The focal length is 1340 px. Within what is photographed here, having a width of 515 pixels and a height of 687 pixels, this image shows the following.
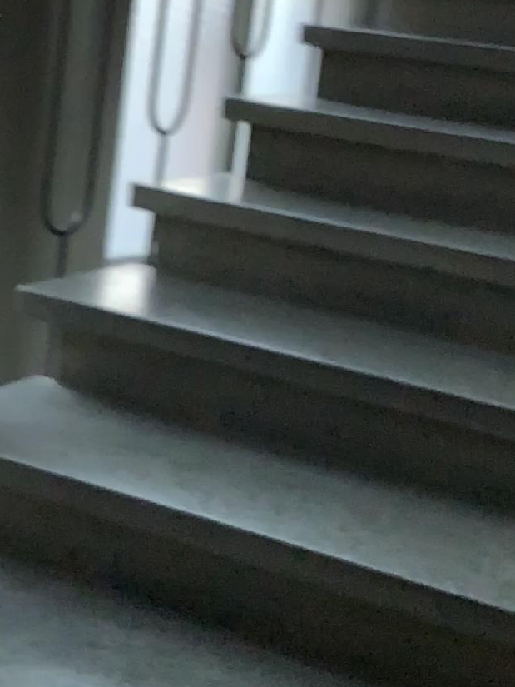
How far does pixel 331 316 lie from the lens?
2316 mm

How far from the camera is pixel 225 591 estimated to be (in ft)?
5.92

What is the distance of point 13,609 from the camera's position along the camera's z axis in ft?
5.83

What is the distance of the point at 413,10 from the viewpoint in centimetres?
316

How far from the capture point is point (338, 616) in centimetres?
172

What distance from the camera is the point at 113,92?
2706 mm

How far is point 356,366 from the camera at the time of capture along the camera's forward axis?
1.98 m

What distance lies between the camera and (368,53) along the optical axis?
302 centimetres
